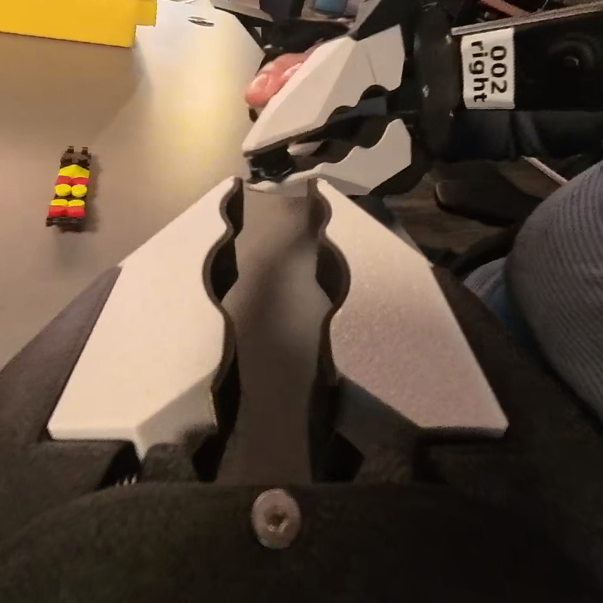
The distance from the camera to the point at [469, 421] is 7.0 cm.
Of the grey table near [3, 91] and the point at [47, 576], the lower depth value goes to the point at [47, 576].
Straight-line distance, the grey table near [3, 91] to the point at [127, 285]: 30.5 cm.
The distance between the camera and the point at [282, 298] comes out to 23.2 cm.
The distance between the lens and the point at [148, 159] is 27.8 cm.
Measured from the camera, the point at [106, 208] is 23.6 cm away.
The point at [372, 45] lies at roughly 15.8 cm from the camera.
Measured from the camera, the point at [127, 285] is 8.9 cm away.
